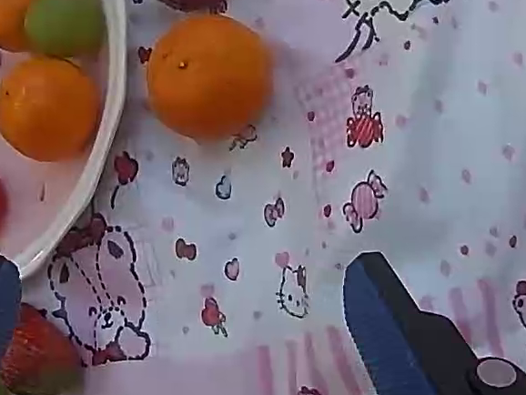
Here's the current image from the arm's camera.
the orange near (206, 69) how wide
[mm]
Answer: 42 mm
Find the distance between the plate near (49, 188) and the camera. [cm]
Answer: 24.6 cm
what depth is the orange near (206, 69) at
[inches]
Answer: 7.1 in
